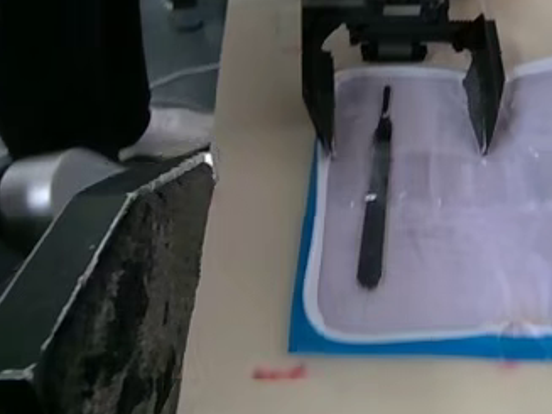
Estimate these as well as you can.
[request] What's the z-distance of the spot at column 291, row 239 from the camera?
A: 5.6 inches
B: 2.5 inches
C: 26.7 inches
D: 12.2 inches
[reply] D: 12.2 inches
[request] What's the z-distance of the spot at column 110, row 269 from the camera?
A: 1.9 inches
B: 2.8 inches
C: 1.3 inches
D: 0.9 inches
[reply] B: 2.8 inches
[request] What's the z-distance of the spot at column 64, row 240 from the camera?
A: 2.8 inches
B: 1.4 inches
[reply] A: 2.8 inches
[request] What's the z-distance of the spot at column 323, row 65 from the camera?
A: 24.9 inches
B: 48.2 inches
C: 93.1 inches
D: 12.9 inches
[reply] D: 12.9 inches
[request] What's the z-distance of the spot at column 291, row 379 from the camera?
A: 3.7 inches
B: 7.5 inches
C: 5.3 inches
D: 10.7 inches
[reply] D: 10.7 inches
